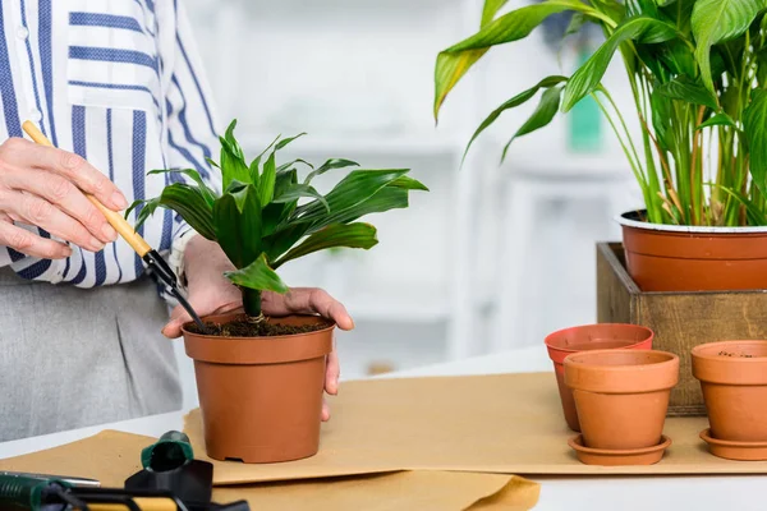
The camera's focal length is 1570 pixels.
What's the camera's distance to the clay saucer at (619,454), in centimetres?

Roughly 119.9 cm.

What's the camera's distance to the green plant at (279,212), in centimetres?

Roughly 121.5 cm.

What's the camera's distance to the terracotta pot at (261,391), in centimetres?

Roughly 119.9 cm.

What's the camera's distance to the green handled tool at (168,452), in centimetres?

Roughly 117.8 cm.

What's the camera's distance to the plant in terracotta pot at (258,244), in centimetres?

Roughly 121.6 cm.

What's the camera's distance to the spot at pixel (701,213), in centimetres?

Roughly 140.2 cm.

